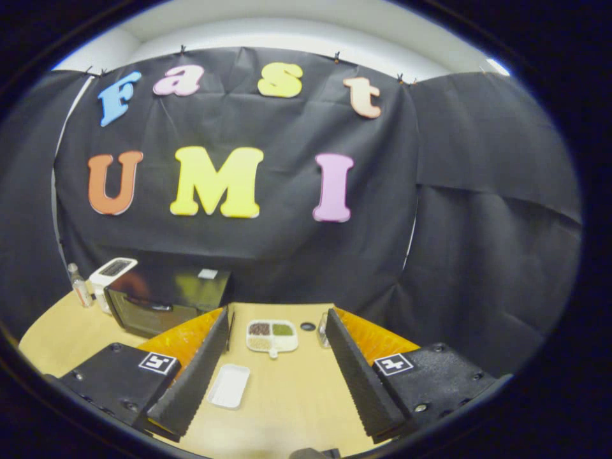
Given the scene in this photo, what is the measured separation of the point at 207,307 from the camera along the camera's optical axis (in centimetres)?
39.4

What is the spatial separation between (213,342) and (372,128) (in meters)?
0.989

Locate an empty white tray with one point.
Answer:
(228, 386)

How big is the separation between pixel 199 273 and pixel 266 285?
32.9 cm

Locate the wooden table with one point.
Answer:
[289,408]

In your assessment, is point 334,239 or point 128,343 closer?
point 128,343

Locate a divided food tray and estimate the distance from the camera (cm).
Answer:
[271, 336], 54.6 cm

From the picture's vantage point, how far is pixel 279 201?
78.2 cm

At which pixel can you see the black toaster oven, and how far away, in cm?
(167,296), 39.4 cm

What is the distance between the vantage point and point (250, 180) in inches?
29.44

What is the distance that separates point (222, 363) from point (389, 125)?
1.226 meters

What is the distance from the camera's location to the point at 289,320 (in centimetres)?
66.4

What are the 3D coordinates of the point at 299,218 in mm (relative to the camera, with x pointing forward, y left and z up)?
(803, 23, 47)

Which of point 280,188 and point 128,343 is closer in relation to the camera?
point 128,343

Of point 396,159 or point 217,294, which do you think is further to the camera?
point 396,159

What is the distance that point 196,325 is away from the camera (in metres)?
0.106

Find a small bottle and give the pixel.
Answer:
(80, 285)

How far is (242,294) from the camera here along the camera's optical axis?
0.804m

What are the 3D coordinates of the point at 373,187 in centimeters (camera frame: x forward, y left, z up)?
(85.4, -29.9, 21.2)

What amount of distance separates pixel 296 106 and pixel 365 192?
0.519 metres

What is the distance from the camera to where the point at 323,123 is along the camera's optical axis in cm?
75.6

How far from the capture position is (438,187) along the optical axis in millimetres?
774
